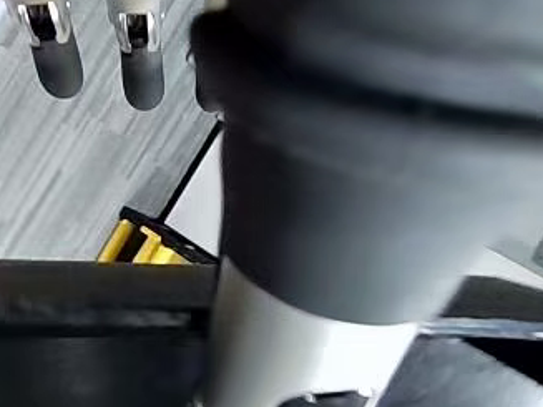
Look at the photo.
Question: Is the spot at pixel (407,203) nearer to the camera than the spot at pixel (60,404), or the other way round?
Answer: spot at pixel (407,203)

Question: is the spot at pixel (269,90) closer than 3 cm to the camera
True or false?
Answer: False

Question: What's the distance from my viewpoint to the spot at pixel (22,175), in centimeters? Digits only.
Answer: 121.8

Question: Say how far the spot at pixel (278,391) is from the spot at pixel (269,90). Report lengths in centimeters. Digits only.
Answer: 4.7

Question: From the viewpoint of this shot, is the spot at pixel (259,343) under 5.5 cm away? True or false?
Answer: False

Question: Give me the depth of the spot at pixel (278,391). Report lengths in centimeters. Digits only.
Answer: 8.0

